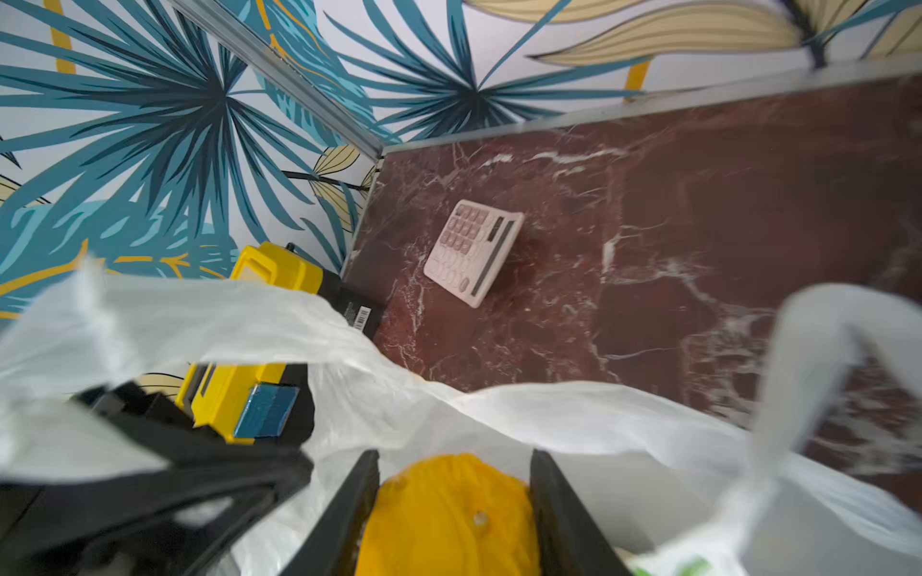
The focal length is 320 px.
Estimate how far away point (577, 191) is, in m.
0.391
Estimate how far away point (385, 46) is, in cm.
45.3
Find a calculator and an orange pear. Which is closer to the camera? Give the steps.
Calculator: at (474, 250), depth ≈ 42.5 cm
Orange pear: at (449, 514), depth ≈ 8.0 cm
Comparison: 8.0 < 42.5
Answer: orange pear
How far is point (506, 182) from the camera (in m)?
0.459
